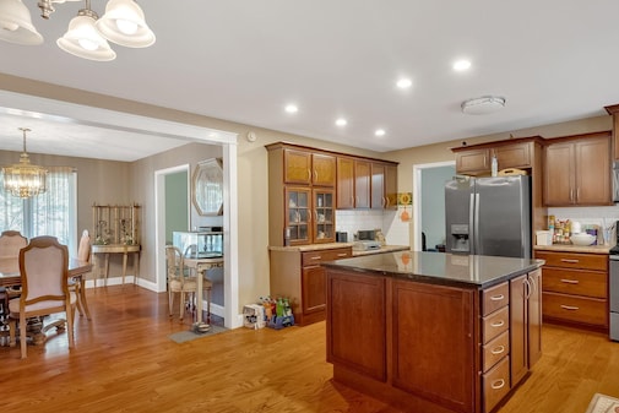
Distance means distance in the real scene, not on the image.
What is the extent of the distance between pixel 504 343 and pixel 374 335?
2.77 feet

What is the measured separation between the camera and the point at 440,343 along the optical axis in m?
2.14

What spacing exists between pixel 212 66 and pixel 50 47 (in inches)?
40.5

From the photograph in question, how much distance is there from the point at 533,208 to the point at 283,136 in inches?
127

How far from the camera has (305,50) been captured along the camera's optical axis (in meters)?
2.53

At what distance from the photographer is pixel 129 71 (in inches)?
116

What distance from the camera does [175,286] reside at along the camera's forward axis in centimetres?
470

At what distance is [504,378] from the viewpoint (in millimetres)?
2247

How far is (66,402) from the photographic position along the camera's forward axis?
2.66 meters

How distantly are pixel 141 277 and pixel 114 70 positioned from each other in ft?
16.6

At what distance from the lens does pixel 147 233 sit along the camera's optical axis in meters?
6.86

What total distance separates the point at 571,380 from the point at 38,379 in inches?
167

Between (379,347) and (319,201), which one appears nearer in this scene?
(379,347)

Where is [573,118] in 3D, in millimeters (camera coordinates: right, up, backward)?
(3112, 1040, -4084)

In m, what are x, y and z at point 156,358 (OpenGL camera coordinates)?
(-1.41, -1.41, -3.44)

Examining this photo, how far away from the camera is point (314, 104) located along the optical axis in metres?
3.72

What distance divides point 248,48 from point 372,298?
192 centimetres

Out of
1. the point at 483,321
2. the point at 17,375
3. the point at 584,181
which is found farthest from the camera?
the point at 584,181

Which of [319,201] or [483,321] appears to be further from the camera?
[319,201]

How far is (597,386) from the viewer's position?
2.52 meters

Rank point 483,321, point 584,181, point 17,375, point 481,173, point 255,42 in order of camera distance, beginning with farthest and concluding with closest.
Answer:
point 481,173 > point 584,181 > point 17,375 > point 255,42 > point 483,321

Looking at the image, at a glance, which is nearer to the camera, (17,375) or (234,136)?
(17,375)

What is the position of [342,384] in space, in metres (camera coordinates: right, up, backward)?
(0.26, -1.37, -2.75)
